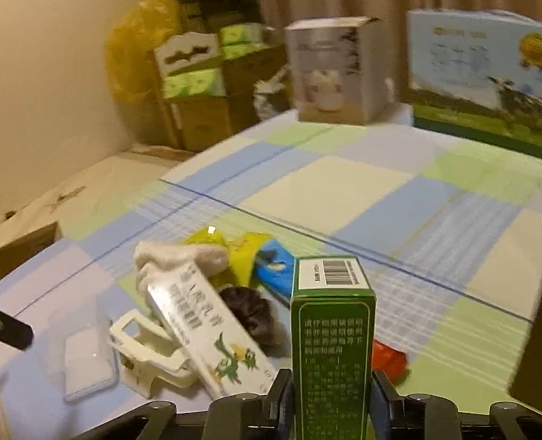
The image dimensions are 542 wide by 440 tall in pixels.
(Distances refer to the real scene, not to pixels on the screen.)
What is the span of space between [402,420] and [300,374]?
0.037 m

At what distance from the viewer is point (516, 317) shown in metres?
0.251

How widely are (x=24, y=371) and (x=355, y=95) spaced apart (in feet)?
1.986

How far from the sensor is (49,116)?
1538mm

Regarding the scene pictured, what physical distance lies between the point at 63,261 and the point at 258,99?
978 millimetres

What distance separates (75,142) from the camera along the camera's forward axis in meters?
1.658

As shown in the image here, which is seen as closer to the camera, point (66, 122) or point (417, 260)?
point (417, 260)

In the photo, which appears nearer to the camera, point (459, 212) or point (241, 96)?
point (459, 212)

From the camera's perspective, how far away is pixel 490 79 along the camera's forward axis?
48.9 centimetres

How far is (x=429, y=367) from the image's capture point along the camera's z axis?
23.4 cm

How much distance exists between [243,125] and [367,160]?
0.900 metres

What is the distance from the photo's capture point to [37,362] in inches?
11.99

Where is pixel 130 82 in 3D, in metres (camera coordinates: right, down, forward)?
(-0.618, -0.605, 1.583)

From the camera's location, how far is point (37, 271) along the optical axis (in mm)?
447

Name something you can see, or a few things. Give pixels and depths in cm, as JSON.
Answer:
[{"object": "upright green carton", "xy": [332, 369], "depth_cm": 11.1}]

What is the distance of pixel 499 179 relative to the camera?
0.435 meters

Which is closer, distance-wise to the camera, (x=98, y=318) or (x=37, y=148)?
(x=98, y=318)

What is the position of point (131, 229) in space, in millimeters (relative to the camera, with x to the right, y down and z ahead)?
(-178, 8, 485)
